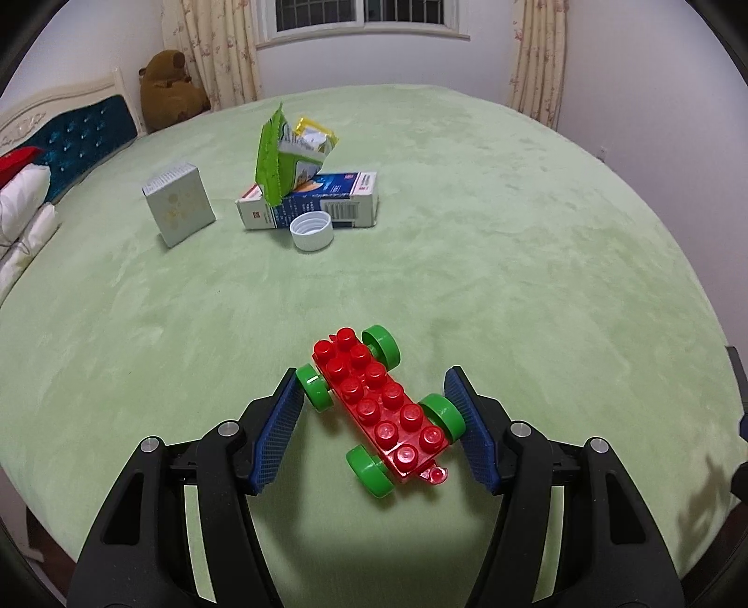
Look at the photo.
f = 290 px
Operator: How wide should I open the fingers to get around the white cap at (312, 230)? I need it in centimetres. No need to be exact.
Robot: 3
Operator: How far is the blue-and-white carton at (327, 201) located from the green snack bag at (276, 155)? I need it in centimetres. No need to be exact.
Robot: 6
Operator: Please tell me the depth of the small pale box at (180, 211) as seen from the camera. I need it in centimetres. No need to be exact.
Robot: 22
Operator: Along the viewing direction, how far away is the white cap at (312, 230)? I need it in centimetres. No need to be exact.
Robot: 21
